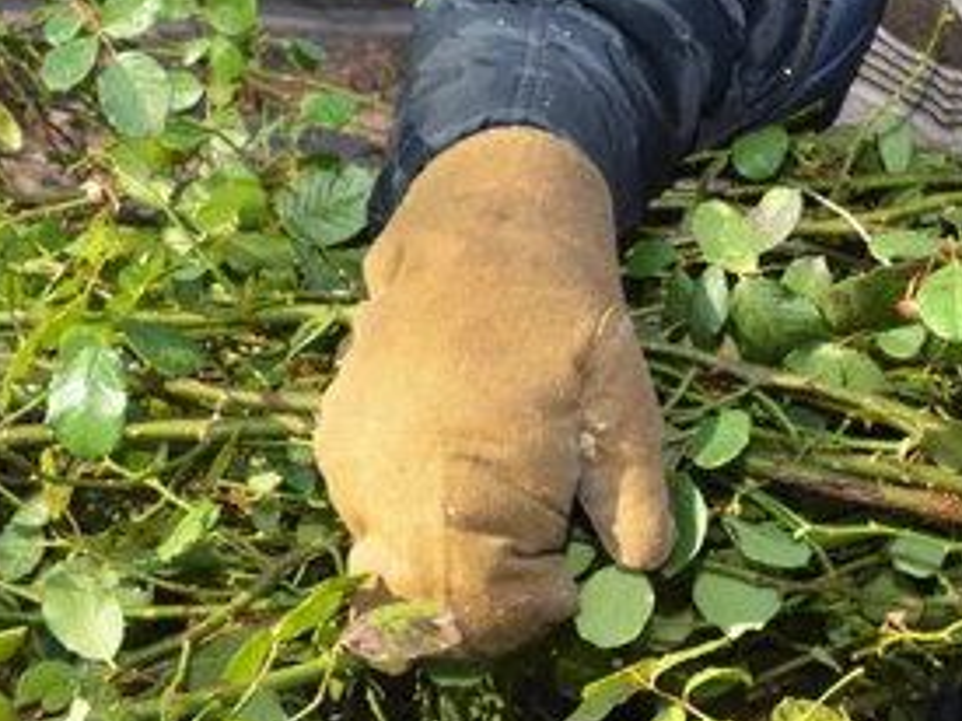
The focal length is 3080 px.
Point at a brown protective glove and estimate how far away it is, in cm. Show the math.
Location: (498, 397)
Edges: (484, 656), (505, 131)
Size in the image = √((505 - 484)² + (656 - 131)²) = 525 px
Actual size ≈ 20.9 cm
Depth = focal length × actual size / size in the image = 3080 × 20.9 / 525 = 122.6 cm
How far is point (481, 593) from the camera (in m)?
1.216
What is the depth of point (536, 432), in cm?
120.4
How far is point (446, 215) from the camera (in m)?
1.272
